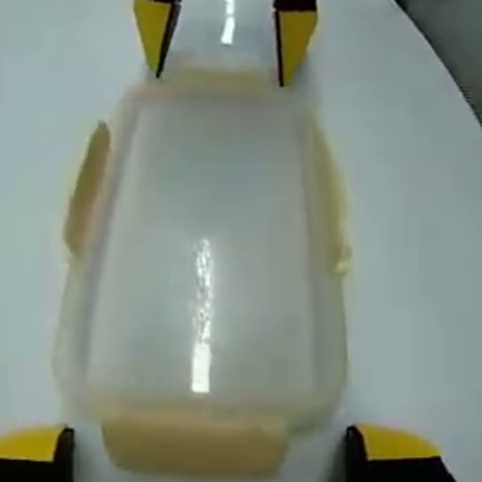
width across the container at [200, 332] - 0.116 m
